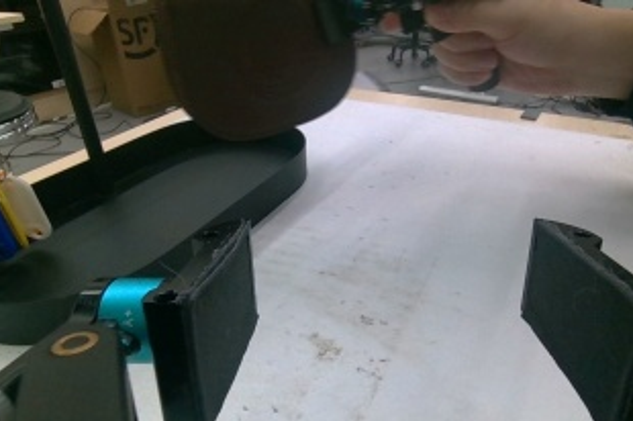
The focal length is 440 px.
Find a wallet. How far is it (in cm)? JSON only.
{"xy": [246, 62], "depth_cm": 23.9}
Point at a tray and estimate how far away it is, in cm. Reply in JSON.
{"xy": [123, 236], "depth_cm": 32.5}
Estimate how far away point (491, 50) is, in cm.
30.1
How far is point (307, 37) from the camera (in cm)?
25.0
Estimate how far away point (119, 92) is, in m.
2.386
